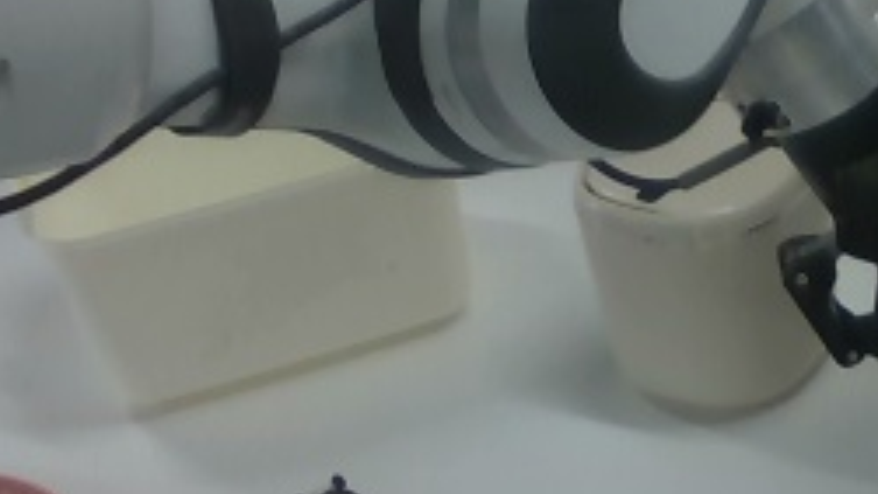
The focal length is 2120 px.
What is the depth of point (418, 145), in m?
0.801
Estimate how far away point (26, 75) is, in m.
0.576
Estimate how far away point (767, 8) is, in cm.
80.1
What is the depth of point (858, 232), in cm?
89.9
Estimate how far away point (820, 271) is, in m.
0.915
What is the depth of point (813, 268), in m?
0.913
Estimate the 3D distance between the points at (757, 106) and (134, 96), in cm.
28.2
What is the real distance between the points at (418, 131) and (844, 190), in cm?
17.9
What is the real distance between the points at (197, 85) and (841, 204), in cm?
26.8
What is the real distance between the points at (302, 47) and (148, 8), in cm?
16.3
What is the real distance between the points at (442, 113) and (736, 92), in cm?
12.6
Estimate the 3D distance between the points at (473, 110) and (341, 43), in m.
0.067
